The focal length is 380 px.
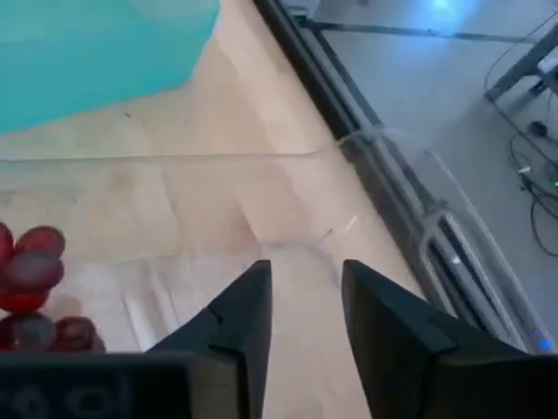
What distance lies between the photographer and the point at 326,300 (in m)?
0.252

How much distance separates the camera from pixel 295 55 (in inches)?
14.56

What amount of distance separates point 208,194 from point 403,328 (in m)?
0.211

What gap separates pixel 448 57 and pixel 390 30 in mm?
433

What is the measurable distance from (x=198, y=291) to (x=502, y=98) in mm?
2764

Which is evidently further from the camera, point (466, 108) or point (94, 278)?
point (466, 108)

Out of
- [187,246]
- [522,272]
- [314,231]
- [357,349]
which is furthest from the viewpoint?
[522,272]

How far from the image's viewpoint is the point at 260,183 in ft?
0.934

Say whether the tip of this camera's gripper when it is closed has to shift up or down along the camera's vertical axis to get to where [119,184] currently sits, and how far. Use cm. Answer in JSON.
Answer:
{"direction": "up", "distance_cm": 3.6}

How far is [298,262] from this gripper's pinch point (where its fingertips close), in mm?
152

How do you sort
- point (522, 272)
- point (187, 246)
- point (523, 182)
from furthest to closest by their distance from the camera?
point (523, 182) > point (522, 272) > point (187, 246)

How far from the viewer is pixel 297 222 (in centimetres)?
27.8

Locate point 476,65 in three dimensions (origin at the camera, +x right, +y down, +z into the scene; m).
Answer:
(1.323, -0.966, 2.556)

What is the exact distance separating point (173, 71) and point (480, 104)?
2.461 meters

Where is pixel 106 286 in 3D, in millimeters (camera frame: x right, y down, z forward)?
(-97, 43, 207)

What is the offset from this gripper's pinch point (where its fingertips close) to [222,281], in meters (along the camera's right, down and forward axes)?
(-0.043, 0.025, 0.124)

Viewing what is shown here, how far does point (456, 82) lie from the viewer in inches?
92.45

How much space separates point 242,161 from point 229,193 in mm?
33

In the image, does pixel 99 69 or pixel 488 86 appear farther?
pixel 488 86

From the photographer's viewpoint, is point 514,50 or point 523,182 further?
point 514,50

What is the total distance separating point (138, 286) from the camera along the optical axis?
213 mm

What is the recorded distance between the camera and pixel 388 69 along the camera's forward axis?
7.042 feet

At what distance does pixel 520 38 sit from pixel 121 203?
3594mm

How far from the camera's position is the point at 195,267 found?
232mm

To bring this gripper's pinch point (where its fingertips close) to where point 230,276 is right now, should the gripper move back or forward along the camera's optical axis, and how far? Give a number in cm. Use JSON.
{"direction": "forward", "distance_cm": 12.8}

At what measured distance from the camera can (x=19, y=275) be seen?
13.8 centimetres

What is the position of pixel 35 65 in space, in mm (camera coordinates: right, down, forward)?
(-138, -82, 209)
